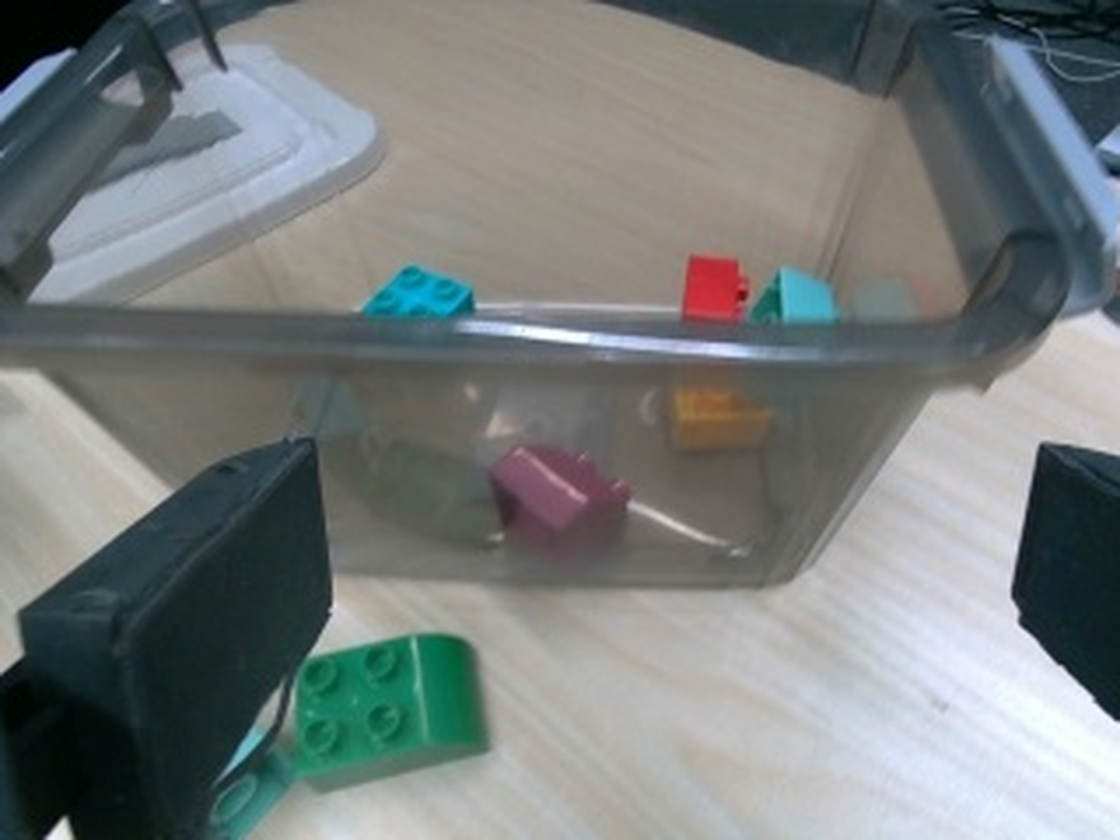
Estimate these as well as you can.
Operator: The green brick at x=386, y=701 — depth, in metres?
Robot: 0.202
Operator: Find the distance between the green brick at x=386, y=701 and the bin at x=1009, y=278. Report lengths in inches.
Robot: 7.0
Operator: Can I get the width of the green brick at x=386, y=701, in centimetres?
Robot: 3.4
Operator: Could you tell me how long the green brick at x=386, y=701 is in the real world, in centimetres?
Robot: 4.9
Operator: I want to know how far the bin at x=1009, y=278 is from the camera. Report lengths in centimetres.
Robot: 14.2
